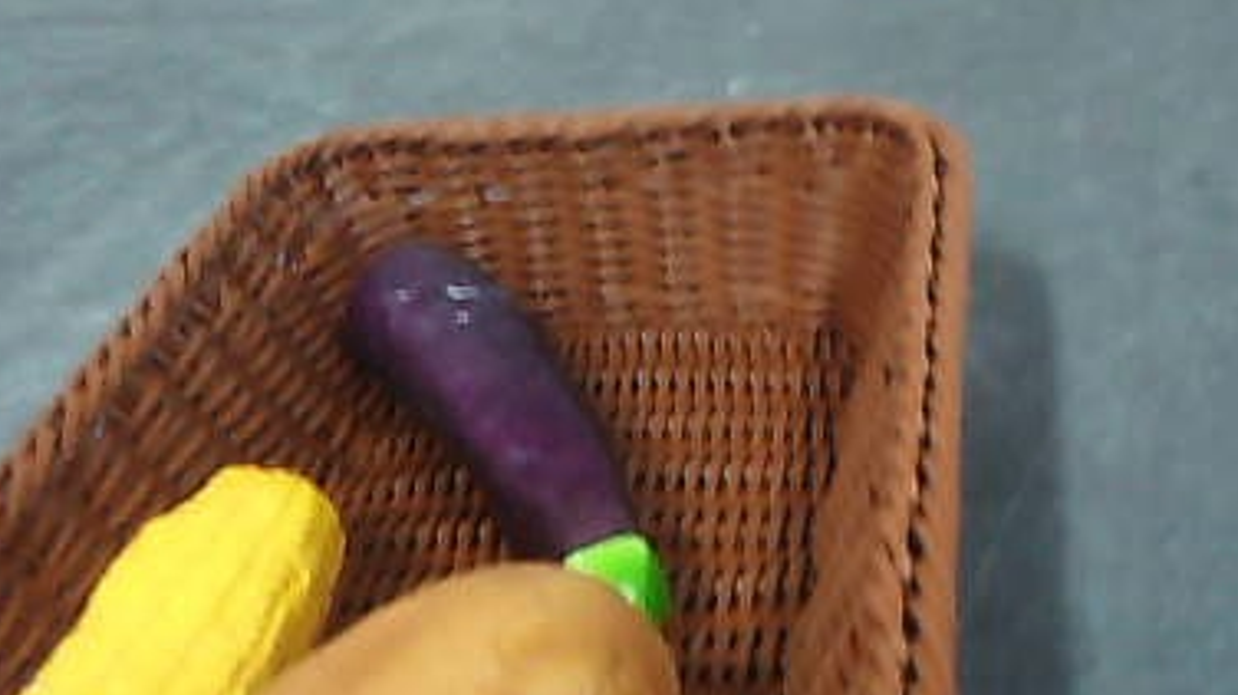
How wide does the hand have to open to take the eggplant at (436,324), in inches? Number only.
1.1

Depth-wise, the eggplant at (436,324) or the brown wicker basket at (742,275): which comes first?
eggplant

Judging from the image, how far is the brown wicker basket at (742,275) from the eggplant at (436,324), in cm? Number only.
9.4

